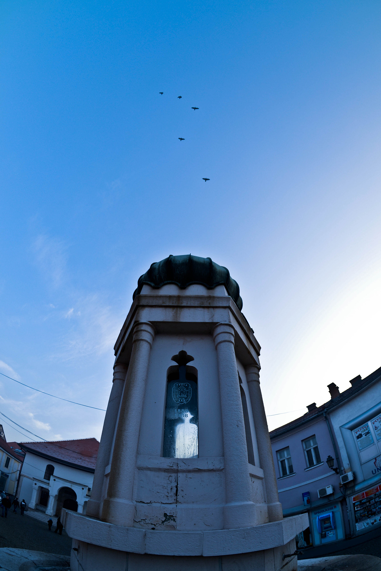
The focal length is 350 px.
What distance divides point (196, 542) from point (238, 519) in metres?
0.72

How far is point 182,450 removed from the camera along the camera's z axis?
5.52m

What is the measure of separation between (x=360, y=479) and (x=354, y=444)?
1423mm

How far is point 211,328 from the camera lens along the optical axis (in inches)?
255

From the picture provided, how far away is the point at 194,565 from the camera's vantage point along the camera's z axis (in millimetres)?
4137

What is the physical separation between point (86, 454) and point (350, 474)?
26870 mm

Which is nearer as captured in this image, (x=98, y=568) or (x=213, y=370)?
(x=98, y=568)

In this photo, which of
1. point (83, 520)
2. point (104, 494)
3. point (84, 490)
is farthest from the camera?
point (84, 490)

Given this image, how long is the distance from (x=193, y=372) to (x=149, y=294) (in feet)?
5.61

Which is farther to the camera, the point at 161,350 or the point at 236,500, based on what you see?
the point at 161,350

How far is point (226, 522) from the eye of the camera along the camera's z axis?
457cm

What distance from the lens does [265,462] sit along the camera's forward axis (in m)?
6.20

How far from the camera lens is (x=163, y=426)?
5.65 metres

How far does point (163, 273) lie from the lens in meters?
7.44

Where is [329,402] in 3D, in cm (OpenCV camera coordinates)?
(714, 604, 1781)

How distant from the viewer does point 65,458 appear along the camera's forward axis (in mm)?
31109

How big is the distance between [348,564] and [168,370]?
15.1 ft

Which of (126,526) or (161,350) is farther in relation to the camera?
(161,350)

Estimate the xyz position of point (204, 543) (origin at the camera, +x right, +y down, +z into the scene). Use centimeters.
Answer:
(17, 304, 407)

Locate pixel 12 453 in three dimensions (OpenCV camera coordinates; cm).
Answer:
(-2176, 2062, 4234)

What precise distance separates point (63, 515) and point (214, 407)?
276 centimetres

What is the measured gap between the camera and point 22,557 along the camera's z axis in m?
5.73

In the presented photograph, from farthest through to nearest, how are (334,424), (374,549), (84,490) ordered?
(84,490) → (334,424) → (374,549)
